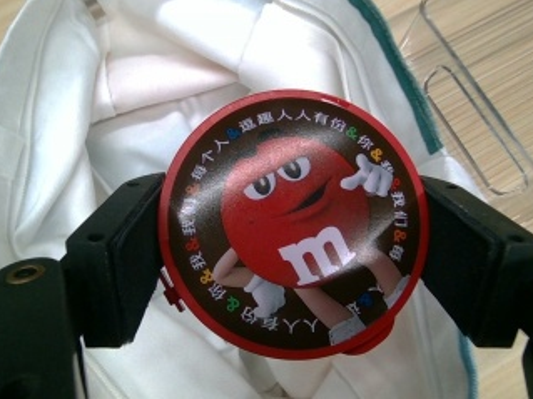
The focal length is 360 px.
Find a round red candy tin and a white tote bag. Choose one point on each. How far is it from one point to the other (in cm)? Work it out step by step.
Round red candy tin: at (294, 222), depth: about 8.6 cm
White tote bag: at (106, 85), depth: about 23.7 cm
Difference in the image plane: about 13.7 cm
Depth difference = 23.7 - 8.6 = 15.1 cm
Total distance = sqrt(difference in the image plane^2 + depth difference^2) = sqrt(13.7^2 + 15.1^2) = 20.4 cm
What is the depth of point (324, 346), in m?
0.08
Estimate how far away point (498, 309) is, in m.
0.07
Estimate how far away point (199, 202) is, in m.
0.09
